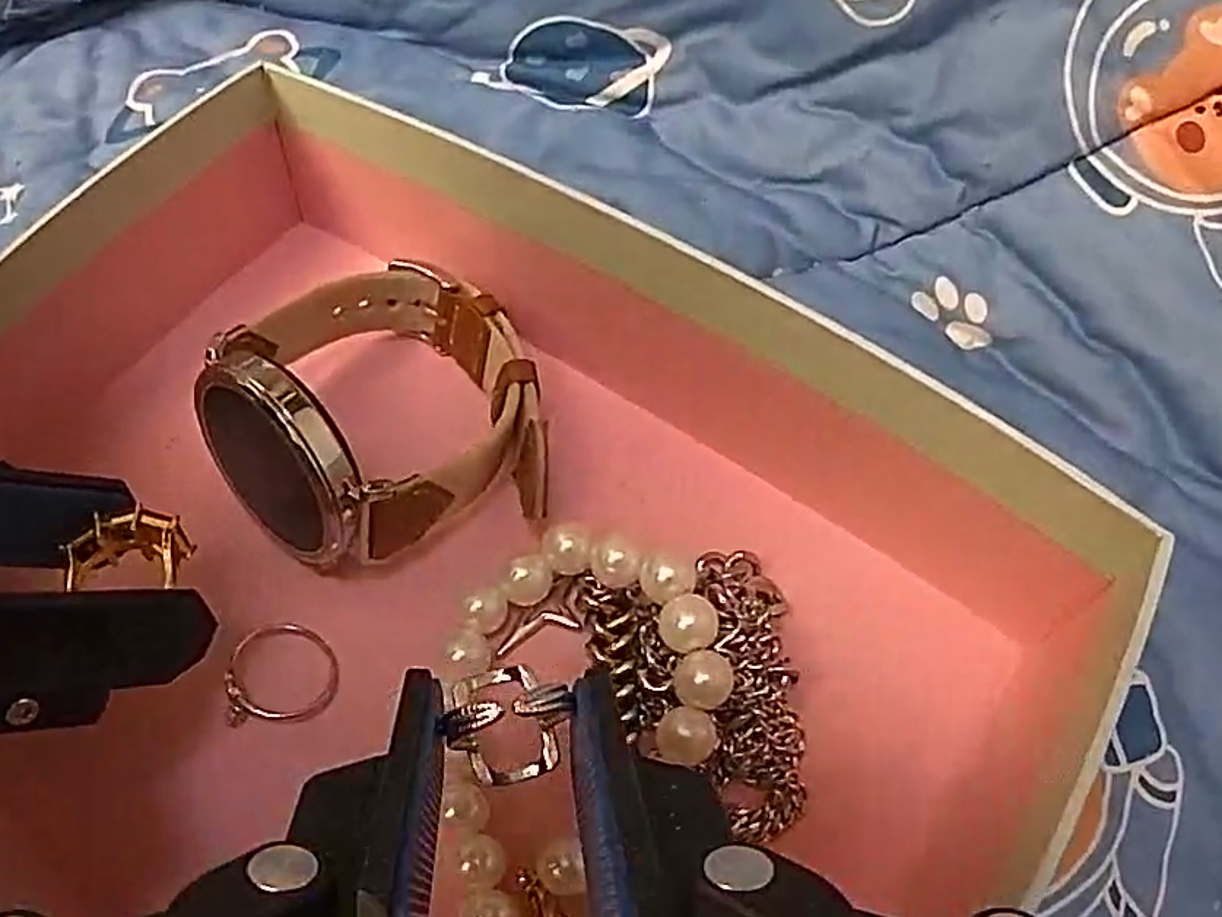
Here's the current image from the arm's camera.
> If you ran np.flipud on the photo, which side would the gold charm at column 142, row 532 appear on, left or right?
Left.
> With the gripper at the image centre, which of its sides is more likely to bump the watch, right or left?
Left.
